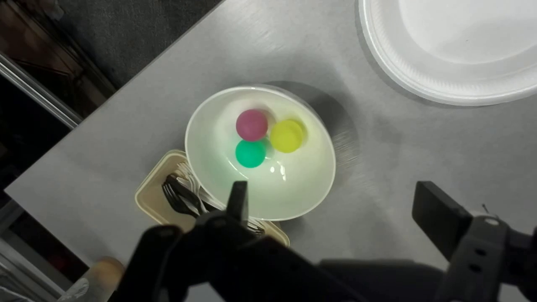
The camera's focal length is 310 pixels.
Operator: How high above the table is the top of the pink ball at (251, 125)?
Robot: 0.042 m
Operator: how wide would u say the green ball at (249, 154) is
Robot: 0.038 m
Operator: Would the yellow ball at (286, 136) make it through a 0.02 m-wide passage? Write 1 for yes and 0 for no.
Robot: 0
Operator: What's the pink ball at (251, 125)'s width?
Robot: 0.039 m
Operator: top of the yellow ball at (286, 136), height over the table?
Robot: 0.042 m
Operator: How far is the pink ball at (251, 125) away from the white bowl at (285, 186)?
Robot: 0.097 m
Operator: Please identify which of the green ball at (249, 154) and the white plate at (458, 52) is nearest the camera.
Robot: the white plate
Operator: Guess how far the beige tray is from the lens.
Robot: 0.490 m
